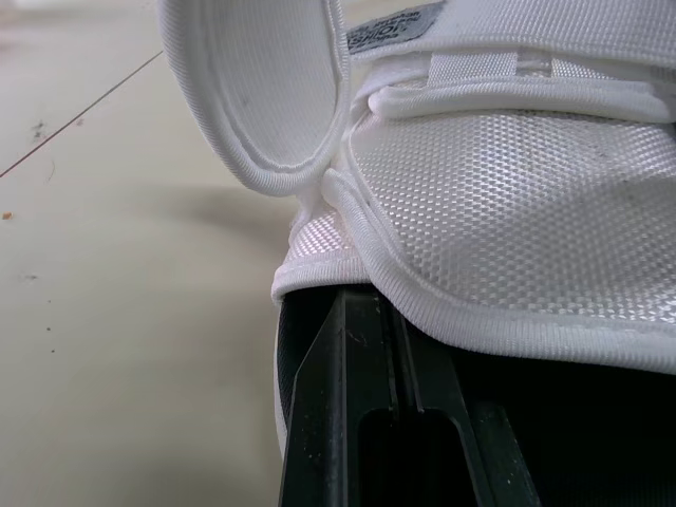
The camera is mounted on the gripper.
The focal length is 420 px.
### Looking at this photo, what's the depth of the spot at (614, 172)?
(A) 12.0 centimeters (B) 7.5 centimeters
B

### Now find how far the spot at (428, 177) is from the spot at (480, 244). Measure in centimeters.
1.8 centimeters

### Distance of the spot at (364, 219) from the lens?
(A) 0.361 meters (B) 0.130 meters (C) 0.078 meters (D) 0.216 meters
C

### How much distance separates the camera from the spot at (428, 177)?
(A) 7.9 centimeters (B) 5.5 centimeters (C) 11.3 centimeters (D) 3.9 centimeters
A

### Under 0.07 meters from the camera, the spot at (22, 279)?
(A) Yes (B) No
B

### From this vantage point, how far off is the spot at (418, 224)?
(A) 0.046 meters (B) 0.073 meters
B

